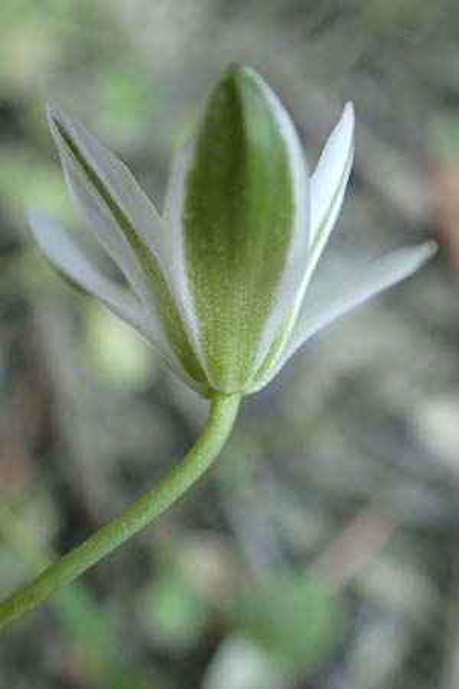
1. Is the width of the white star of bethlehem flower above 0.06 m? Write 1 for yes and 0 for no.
0
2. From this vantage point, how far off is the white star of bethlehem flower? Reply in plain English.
The white star of bethlehem flower is at a depth of 0.114 m.
